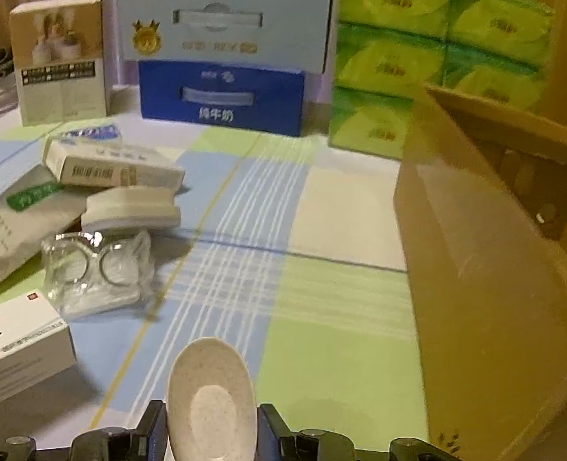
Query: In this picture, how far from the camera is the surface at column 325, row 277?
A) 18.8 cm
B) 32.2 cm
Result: B
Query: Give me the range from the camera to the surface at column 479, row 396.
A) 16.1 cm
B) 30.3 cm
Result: A
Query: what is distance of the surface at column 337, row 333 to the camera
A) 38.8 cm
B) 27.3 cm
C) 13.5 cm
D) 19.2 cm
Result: B
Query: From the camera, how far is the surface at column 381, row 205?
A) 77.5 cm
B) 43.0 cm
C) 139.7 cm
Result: B
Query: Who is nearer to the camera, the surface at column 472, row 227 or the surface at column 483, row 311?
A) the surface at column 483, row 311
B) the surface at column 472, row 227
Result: A
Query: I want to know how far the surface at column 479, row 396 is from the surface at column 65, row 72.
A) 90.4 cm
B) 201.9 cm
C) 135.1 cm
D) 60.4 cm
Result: D
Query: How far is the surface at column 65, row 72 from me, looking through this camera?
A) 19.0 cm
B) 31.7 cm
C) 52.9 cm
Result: C
